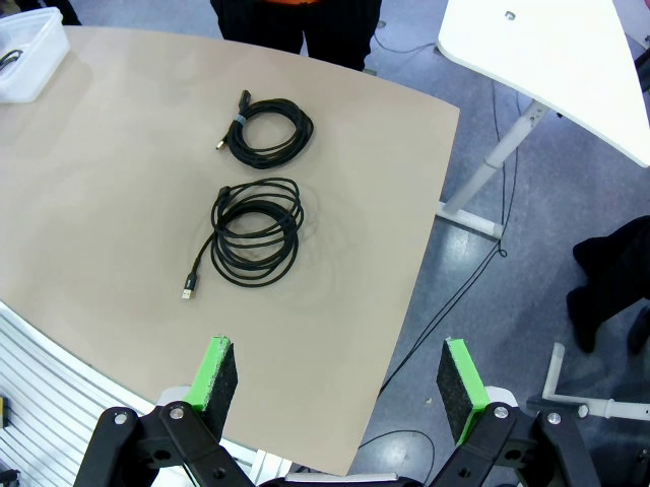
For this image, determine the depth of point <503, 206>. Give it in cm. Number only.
151.8
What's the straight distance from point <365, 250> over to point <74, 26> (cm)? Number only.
88.5
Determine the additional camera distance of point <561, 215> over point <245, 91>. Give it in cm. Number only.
97.6
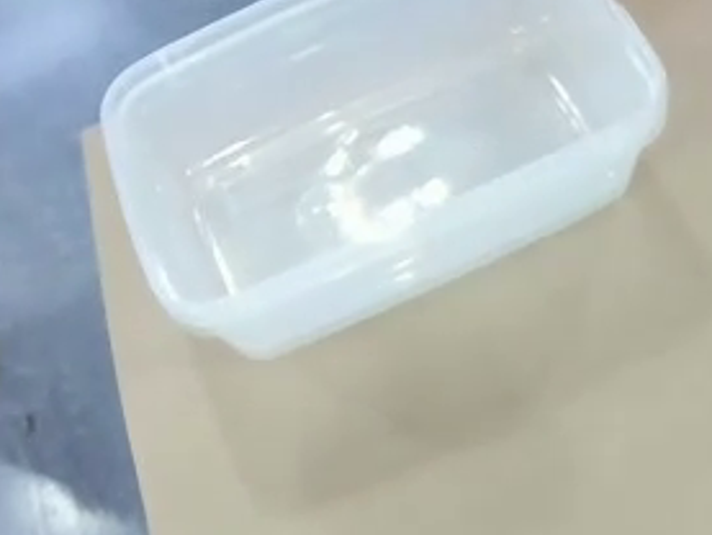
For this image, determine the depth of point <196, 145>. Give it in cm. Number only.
67.0
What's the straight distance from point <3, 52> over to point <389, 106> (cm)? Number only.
179.2
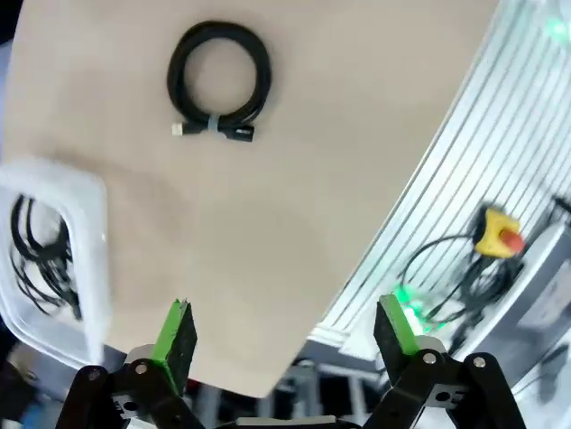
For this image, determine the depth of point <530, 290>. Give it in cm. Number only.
57.5
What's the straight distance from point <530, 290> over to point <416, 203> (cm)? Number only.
36.6
